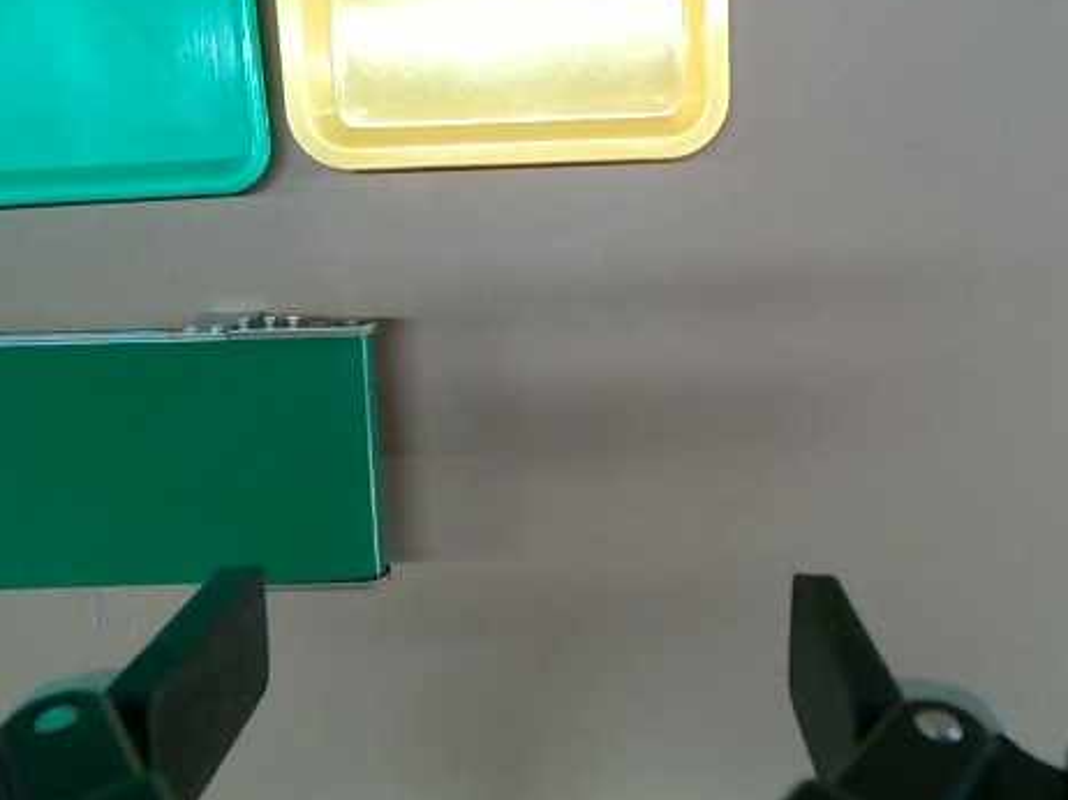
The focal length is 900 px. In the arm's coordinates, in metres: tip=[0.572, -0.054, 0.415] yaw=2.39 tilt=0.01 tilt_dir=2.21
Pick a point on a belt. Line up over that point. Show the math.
Belt: pixel (116, 463)
Going straight down, the gripper lands at: (564, 286)
Offset right in the picture ≈ -0.261 m
Offset up in the picture ≈ -0.091 m
Picture right, in the arm's axes = (cos(yaw), sin(yaw)) = (cos(2.39), sin(2.39)) = (-0.731, 0.683)
Picture up, in the arm's axes = (-sin(yaw), cos(yaw)) = (-0.683, -0.731)
Move = offset right * picture right + offset up * picture up = -0.261 * (-0.731, 0.683) + (-0.091) * (-0.683, -0.731) = (0.253, -0.112) m
New position = tip + move = (0.572, -0.054) + (0.253, -0.112) = (0.825, -0.166) m
Length of the move = sqrt(0.253^2 + (-0.112)^2) = 0.277 m
Lined up before the move (within 0.02 m)? 0.277 >= 0.02, so no
